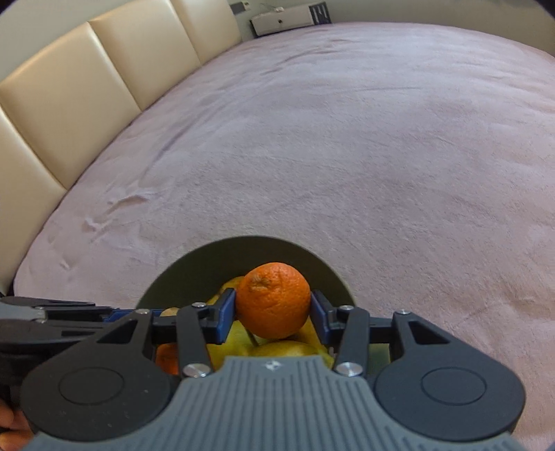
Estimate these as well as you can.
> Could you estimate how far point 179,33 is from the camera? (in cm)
94.3cm
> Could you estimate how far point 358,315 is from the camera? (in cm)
9.2cm
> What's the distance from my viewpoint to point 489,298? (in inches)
6.9in
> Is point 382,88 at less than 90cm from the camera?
yep
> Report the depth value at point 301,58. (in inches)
28.7in
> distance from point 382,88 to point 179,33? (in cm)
110.1cm
